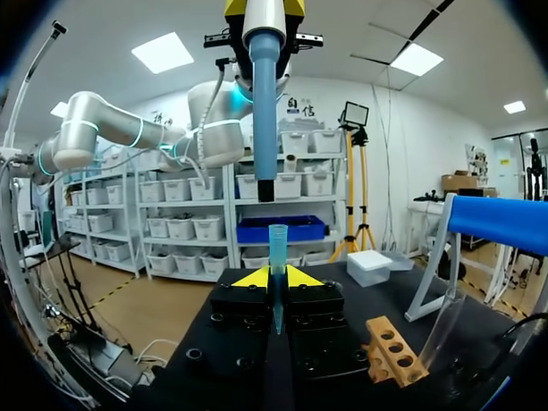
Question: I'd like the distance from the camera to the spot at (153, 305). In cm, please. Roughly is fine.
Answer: 139 centimetres.

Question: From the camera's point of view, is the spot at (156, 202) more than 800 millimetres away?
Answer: Yes.

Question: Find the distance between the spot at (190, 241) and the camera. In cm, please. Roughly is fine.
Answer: 182 centimetres.

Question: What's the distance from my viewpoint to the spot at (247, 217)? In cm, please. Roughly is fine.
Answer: 234 centimetres.

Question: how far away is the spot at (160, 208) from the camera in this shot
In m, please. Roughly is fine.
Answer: 2.31 metres.

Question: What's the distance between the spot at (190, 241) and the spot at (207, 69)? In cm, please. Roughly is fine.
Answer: 213 centimetres.

